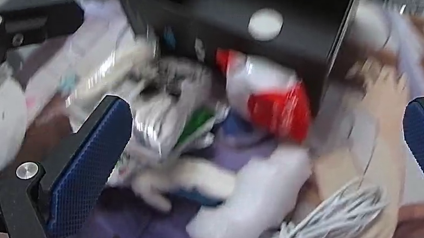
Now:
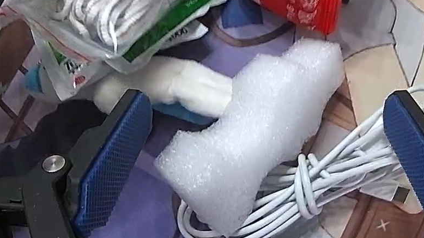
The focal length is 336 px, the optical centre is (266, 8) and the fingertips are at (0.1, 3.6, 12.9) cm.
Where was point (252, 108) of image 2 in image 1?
[249, 191]
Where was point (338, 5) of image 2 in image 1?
[308, 121]
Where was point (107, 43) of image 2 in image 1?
[152, 147]
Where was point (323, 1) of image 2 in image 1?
[296, 120]
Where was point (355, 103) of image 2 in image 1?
[321, 188]
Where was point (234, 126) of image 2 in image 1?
[237, 203]
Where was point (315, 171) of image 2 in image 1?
[293, 232]
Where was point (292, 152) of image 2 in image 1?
[277, 221]
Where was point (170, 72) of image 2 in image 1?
[190, 167]
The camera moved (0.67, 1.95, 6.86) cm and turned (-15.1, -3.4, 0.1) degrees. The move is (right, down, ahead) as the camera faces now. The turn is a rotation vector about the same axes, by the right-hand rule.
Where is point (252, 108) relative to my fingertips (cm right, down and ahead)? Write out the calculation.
Match in image 1: (249, 191)
Lens distortion: too large to triangulate
Depth by eye ≈ 12.0 cm
Right of the camera = (x − centre x) × depth / focal length = (252 − 266) × 12.0 / 336 = -0.5 cm
Down from the camera = (y − centre y) × depth / focal length = (108 − 8) × 12.0 / 336 = 3.6 cm
Offset = (right, down, depth) − fingertips = (-0.5, 3.6, 12.0) − (0.1, 3.6, 12.9) = (-0.6, 0.0, -0.9) cm
Would closing now pinch that exact spot? yes
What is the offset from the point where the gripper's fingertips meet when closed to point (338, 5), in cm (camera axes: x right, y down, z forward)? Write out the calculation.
Match in image 1: (308, 121)
Lens distortion: too large to triangulate
Depth by eye ≈ 15.5 cm
Right of the camera = (x − centre x) × depth / focal length = (338 − 266) × 15.5 / 336 = 3.3 cm
Down from the camera = (y − centre y) × depth / focal length = (5 − 8) × 15.5 / 336 = -0.1 cm
Offset = (right, down, depth) − fingertips = (3.3, -0.1, 15.5) − (0.1, 3.6, 12.9) = (3.2, -3.7, 2.6) cm
Would closing now pinch that exact spot? no
